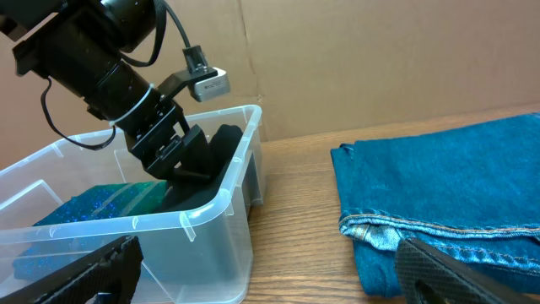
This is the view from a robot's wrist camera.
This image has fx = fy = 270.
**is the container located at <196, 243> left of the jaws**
Yes

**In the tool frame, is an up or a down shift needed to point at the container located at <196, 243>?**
You'd move down.

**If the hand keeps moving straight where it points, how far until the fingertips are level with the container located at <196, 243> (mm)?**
Approximately 102 mm.

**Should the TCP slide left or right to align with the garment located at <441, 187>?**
It's right for the garment located at <441, 187>.

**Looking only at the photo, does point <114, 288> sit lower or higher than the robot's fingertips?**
In the photo, point <114, 288> appears lower than the robot's fingertips.

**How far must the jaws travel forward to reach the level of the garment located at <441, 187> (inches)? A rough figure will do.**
8 in from the fingertips.

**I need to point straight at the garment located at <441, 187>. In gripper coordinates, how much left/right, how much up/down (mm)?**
It's 198 mm right and 96 mm down in the gripper's frame.

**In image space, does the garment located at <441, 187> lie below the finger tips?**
No.

